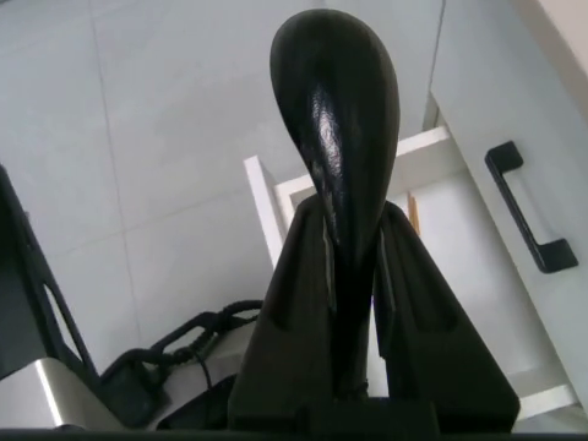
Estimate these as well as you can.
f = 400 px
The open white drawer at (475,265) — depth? About 0.538 m.
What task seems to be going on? Putting an object into or taking it out of a drawer.
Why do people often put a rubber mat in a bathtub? It helps keep people from slipping on the wet surface.
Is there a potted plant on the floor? No, there is no potted plant on the floor.
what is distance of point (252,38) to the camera About 1.188 m.
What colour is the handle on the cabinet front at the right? The handle is black.
